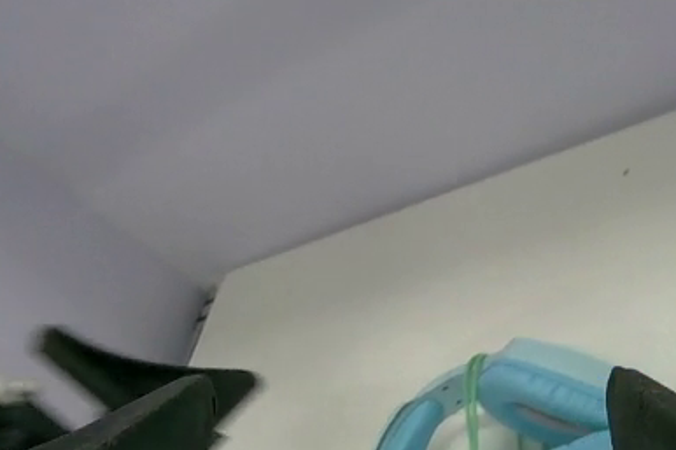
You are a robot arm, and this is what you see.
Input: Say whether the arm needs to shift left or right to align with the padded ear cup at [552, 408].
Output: The padded ear cup at [552, 408]? right.
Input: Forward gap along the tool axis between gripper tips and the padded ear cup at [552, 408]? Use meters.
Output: The padded ear cup at [552, 408]: 0.153 m.
